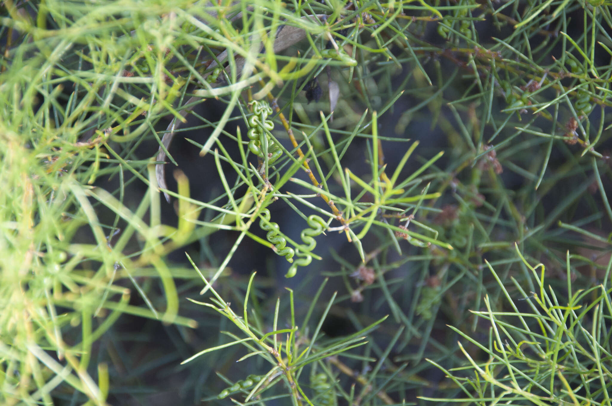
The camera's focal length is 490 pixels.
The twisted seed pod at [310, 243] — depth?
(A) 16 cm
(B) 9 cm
(A) 16 cm
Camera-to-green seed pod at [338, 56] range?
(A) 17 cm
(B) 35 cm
(A) 17 cm
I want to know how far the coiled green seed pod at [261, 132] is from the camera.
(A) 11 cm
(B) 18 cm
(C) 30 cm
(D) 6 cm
(B) 18 cm
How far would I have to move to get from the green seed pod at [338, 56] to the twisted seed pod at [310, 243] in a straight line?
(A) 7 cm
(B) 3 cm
(A) 7 cm
